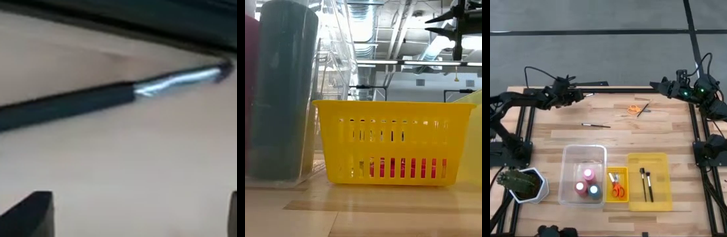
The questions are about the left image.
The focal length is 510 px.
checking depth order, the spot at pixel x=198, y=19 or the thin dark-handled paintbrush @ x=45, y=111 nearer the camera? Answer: thin dark-handled paintbrush @ x=45, y=111
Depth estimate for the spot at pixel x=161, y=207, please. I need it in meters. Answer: 0.176
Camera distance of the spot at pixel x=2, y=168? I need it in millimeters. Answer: 145
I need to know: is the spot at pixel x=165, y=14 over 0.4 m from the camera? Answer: Nope
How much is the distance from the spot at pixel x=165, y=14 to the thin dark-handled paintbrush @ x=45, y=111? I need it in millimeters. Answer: 55
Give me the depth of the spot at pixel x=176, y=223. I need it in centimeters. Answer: 17.8
